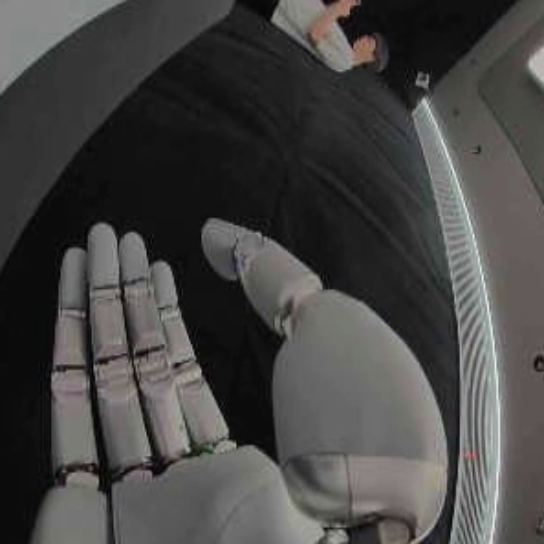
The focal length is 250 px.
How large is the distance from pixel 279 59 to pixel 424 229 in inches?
51.97

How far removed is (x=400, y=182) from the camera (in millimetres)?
1616

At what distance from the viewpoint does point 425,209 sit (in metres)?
1.728

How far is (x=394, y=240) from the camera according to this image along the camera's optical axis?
4.269 feet

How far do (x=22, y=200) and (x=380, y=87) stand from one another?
9.844ft

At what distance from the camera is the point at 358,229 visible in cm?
114.7

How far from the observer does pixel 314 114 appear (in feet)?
4.339

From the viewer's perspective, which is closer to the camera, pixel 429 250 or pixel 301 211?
pixel 301 211

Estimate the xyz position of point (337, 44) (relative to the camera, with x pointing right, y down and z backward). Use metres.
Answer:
(0.588, -1.515, -1.737)

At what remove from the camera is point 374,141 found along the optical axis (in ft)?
5.334

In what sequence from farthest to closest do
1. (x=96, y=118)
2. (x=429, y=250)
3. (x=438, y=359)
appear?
(x=429, y=250) → (x=438, y=359) → (x=96, y=118)

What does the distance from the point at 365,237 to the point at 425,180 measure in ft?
4.442

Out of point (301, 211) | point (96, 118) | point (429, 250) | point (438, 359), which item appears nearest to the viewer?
point (96, 118)

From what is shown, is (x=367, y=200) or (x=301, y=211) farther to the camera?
(x=367, y=200)

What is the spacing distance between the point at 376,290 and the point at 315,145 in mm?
638

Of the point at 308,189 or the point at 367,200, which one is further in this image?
the point at 367,200

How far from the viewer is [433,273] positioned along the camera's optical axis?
4.755ft

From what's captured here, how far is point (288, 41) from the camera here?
159.8cm

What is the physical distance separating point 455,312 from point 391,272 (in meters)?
0.723

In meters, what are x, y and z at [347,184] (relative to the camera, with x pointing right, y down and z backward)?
(0.389, -0.363, -1.226)

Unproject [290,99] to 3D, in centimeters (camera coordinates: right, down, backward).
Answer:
(11.8, -76.1, -125.5)

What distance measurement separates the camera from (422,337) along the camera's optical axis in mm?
1166

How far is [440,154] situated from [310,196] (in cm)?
196.0
